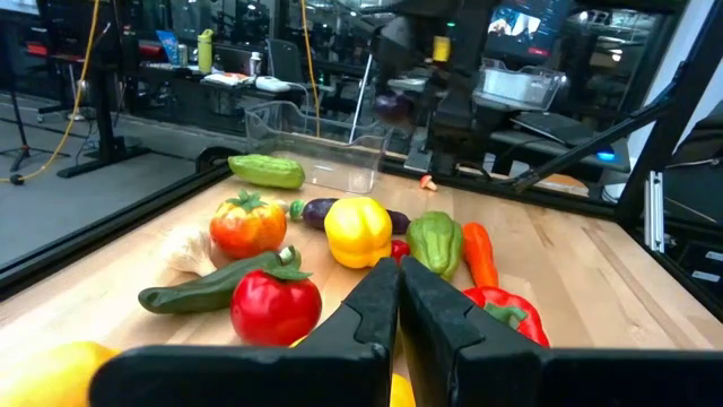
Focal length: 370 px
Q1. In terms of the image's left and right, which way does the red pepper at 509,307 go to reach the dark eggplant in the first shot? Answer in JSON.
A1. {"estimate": "left"}

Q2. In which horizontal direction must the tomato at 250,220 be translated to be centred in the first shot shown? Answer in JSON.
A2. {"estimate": "right"}

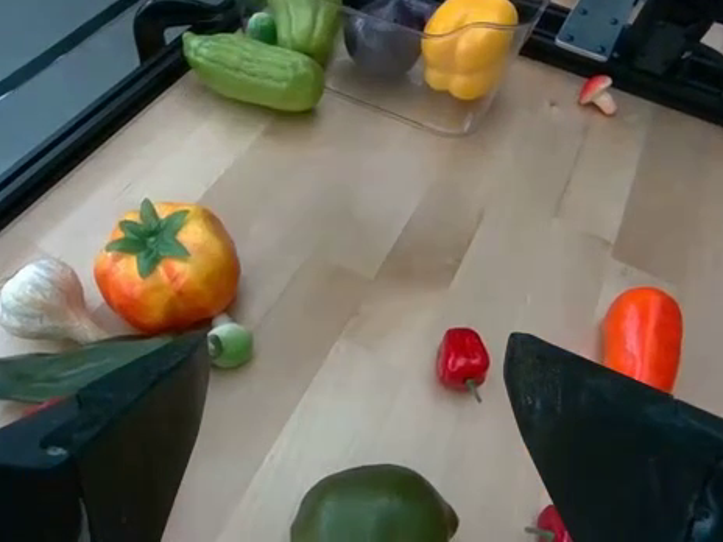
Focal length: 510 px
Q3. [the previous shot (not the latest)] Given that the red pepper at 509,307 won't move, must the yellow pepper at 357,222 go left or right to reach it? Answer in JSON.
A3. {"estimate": "right"}

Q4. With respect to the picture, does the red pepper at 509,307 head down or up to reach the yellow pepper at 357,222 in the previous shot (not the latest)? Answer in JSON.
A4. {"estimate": "up"}

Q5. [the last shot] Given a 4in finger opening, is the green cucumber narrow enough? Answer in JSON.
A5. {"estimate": true}

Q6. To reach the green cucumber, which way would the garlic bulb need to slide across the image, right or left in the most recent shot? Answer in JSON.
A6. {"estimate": "right"}

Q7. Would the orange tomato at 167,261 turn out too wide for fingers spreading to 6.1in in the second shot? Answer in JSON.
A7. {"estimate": false}

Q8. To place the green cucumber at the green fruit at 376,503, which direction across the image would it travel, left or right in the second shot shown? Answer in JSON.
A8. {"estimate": "right"}

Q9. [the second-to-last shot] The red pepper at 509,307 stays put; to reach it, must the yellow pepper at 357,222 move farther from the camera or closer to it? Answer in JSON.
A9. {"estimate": "closer"}

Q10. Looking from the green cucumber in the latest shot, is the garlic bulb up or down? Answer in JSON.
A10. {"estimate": "down"}

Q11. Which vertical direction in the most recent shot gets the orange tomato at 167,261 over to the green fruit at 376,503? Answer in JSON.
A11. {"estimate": "down"}

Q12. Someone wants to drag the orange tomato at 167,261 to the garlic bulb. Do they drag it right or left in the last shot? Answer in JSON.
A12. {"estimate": "left"}

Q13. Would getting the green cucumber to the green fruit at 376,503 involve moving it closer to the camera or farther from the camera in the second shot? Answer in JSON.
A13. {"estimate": "closer"}

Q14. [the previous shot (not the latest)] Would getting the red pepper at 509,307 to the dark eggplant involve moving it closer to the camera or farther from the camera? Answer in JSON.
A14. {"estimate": "farther"}

